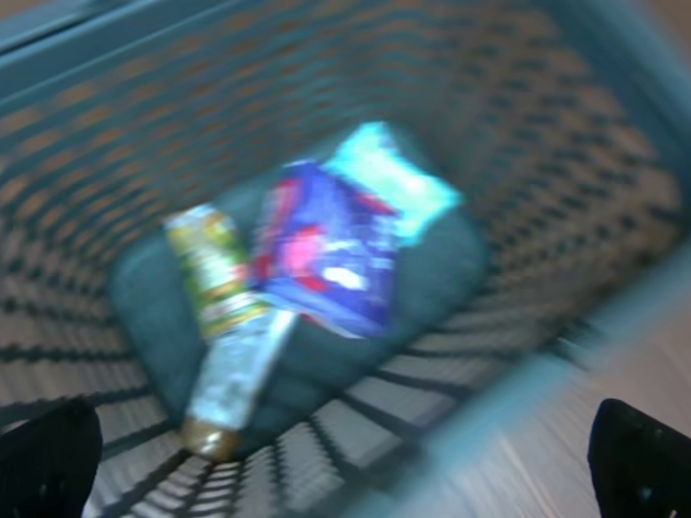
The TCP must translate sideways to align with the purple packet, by 0.5in left.
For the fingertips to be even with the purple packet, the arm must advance 11.4in.
